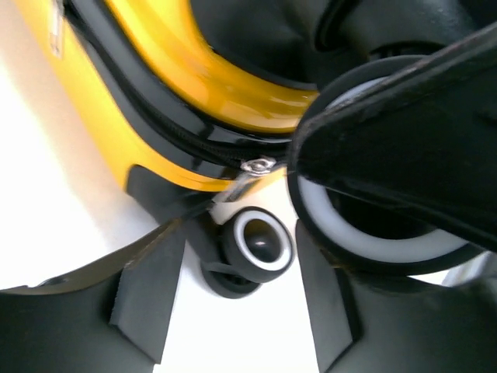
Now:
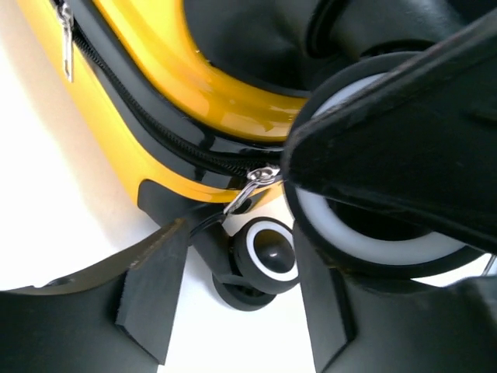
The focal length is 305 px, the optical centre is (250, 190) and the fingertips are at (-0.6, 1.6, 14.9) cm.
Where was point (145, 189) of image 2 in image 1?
[135, 174]
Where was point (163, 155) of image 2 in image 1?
[156, 141]
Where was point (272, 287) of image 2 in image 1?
[259, 276]
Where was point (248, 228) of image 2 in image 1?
[237, 217]
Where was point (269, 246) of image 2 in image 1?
[256, 236]
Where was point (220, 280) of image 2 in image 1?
[207, 268]
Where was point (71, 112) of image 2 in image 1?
[54, 89]
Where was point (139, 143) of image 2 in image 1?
[131, 127]
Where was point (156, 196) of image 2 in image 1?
[146, 183]
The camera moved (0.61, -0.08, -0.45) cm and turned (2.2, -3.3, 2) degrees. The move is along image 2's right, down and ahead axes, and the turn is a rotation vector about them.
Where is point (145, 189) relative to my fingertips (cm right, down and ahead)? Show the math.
Match in image 1: (135, 174)
Lens distortion: small
With the camera's turn undone = (135, 174) rotated by (-2.2, 3.3, -2) degrees = (154, 190)
Disparity in x = 154 - 145 = 9 px, too small to triangulate
Estimated depth ≈ 18.0 cm
Right of the camera = (x - centre x) × depth / focal length = (145 - 250) × 18.0 / 305 = -6.2 cm
Down from the camera = (y - centre y) × depth / focal length = (189 - 190) × 18.0 / 305 = -0.1 cm
From the fingertips = (right, down, depth) - fingertips = (-6.2, -0.1, 18.0) - (-0.6, 1.6, 14.9) = (-5.6, -1.7, 3.1) cm
Would the fingertips close on that exact spot? no
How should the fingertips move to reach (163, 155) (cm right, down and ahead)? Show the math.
Match in image 1: (156, 141)
Lens distortion: small
With the camera's turn undone = (156, 141) rotated by (-2.2, 3.3, -2) degrees = (174, 157)
Disparity in x = 174 - 163 = 11 px
Pixels from centre = 174 - 250 = -76 px
Depth = (focal length × move right - pixels from centre × move ahead) / disparity = (305 × 0.61 - (-76) × (-0.45)) / 11 = (186.05 - 34.2) / 11 = 151.85 / 11 = 13.8 cm
Right of the camera = (x - centre x) × depth / focal length = (163 - 250) × 13.8 / 305 = -3.9 cm
Down from the camera = (y - centre y) × depth / focal length = (155 - 190) × 13.8 / 305 = -1.6 cm
From the fingertips = (right, down, depth) - fingertips = (-3.9, -1.6, 13.8) - (-0.6, 1.6, 14.9) = (-3.3, -3.2, -1.1) cm
Would the fingertips close on that exact spot? no
